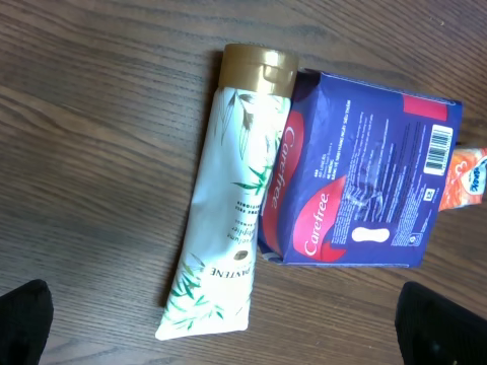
[request] How much do the fingers need to go left or right to get in line with the packet at (472,160)?
(A) 20 cm to the left (B) 20 cm to the right
[reply] (B) 20 cm to the right
[request] In the end effector frame, what up/down move lines me up with the tube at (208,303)?
(A) 10 cm down (B) 10 cm up
[reply] (A) 10 cm down
[request] Along the tool's pointing axis, how far past the tip is the tube?
(A) 18 cm (B) 5 cm (C) 10 cm (D) 3 cm
[reply] (C) 10 cm
[request] Advance the TCP 40 cm along its approach direction: would it remain short of the packet at (472,160)?
(A) Yes (B) No
[reply] (B) No
